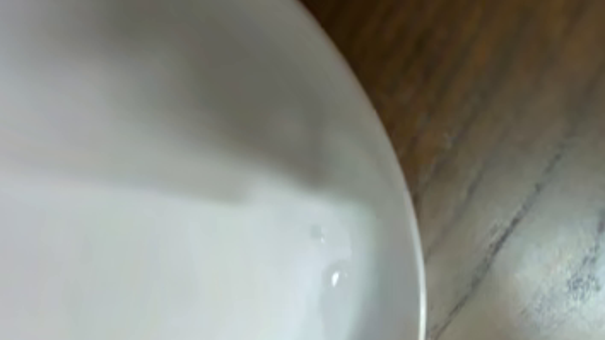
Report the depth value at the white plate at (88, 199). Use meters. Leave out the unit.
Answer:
0.130
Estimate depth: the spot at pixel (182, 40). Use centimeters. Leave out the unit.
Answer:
11.2
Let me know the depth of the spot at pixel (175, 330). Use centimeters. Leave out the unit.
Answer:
13.9
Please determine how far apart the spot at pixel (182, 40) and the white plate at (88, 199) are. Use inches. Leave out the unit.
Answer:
1.7
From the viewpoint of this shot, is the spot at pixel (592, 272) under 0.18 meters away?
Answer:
Yes.
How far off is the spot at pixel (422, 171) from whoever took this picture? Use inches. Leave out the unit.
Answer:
4.5
